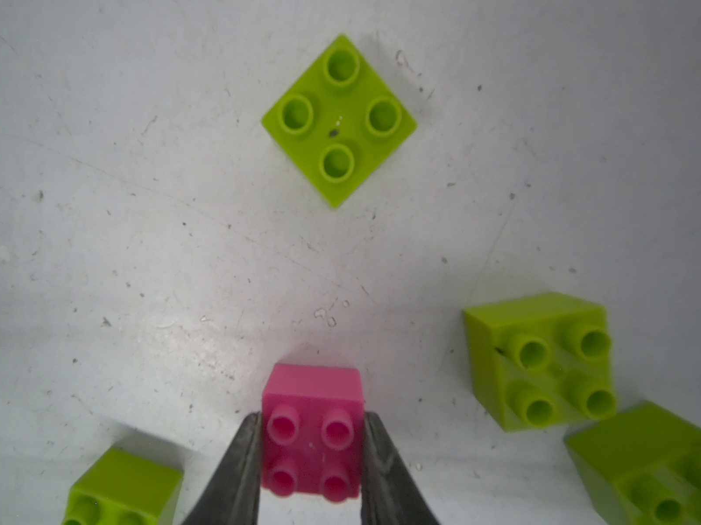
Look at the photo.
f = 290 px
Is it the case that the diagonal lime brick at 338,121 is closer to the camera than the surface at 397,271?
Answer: Yes.
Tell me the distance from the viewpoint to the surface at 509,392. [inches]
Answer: 3.6 in.
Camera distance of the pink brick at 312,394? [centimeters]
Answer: 8.8 cm.
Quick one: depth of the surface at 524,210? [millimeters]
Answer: 107 mm.
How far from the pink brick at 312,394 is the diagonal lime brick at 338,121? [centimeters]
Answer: 7.4 cm.
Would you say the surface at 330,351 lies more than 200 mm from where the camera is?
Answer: No.
